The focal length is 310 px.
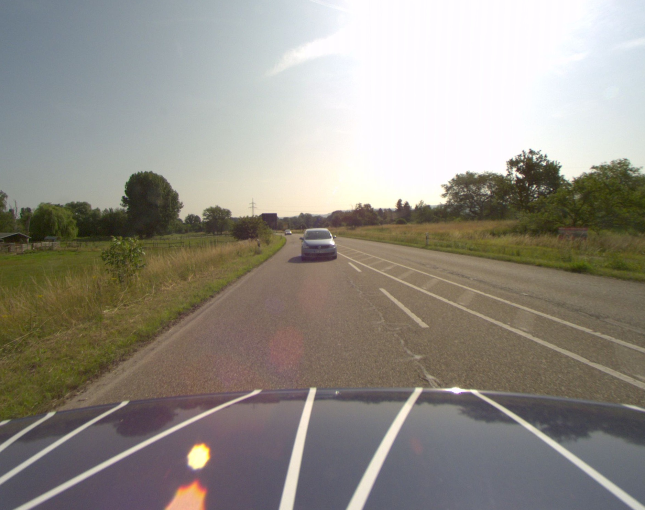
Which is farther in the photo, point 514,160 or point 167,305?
point 514,160

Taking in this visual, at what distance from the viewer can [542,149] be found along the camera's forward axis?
3729cm

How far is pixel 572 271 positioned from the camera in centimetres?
936

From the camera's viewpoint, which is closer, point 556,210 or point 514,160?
point 556,210

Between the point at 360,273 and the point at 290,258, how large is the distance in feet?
24.7

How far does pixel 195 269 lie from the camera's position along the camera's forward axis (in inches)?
494

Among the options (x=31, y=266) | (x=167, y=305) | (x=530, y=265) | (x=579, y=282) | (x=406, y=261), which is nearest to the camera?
(x=167, y=305)

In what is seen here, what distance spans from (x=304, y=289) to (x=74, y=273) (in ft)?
89.1

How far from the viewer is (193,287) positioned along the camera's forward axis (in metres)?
9.77

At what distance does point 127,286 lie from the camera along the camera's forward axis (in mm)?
8066

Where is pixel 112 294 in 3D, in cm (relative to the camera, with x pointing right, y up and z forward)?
(-482, -89, 710)

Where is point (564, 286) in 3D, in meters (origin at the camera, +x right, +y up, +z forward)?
(6.01, -0.77, 8.07)

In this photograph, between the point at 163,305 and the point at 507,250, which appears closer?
the point at 163,305

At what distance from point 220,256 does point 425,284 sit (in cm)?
1068

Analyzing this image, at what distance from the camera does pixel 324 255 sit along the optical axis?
53.1 feet

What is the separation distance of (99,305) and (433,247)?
57.4 ft

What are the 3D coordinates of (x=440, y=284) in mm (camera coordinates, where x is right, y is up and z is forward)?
(3204, -775, 8744)

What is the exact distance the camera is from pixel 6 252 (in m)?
54.1

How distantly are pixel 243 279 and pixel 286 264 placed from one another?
434 cm

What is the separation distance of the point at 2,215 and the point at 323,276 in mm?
99496

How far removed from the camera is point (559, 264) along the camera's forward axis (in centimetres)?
1217

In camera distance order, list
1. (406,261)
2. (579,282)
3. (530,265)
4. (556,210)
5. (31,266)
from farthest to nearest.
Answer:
(31,266)
(556,210)
(406,261)
(530,265)
(579,282)

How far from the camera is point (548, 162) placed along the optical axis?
127 ft
